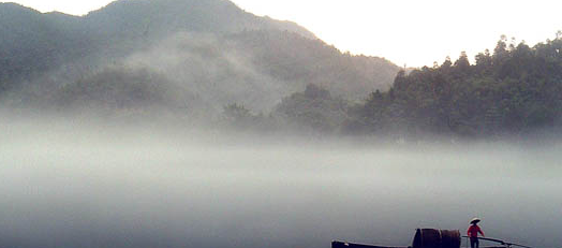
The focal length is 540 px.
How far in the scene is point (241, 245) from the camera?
3405 centimetres

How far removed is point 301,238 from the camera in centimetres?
3576

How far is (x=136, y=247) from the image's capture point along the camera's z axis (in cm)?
3365

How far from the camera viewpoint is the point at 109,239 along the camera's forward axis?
119 ft
